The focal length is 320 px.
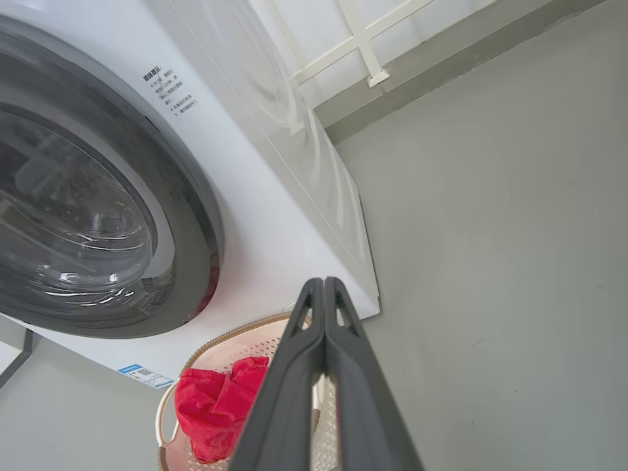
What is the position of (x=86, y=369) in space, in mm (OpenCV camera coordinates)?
(-795, 471, 1084)

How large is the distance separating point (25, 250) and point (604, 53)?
1.291 metres

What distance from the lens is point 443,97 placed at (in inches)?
39.32

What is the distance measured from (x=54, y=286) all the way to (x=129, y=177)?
31.4 cm

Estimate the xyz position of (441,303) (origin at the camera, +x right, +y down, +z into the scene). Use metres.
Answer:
(0.221, 0.119, 0.550)

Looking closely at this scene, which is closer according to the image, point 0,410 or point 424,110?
point 424,110

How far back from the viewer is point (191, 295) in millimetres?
496

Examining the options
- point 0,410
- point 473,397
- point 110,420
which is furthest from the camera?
point 0,410

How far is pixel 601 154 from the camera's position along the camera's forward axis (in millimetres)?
564

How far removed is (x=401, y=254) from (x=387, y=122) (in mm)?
604

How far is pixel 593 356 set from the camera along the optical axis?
38.6cm

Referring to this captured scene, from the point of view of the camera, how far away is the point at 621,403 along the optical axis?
342mm

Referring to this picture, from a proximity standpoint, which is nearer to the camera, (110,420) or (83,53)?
(83,53)

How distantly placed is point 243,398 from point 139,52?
45.6cm

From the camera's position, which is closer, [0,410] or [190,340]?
[190,340]

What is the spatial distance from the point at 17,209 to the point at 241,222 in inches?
14.20

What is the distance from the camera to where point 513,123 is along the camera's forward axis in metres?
0.752

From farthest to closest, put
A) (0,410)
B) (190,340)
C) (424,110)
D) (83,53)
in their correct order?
(0,410)
(424,110)
(190,340)
(83,53)

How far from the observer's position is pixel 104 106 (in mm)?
302

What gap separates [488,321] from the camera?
1.602 feet

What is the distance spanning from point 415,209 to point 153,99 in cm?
58.1

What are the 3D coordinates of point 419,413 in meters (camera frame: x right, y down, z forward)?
(0.152, 0.258, 0.455)

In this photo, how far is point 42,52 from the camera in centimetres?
27.8
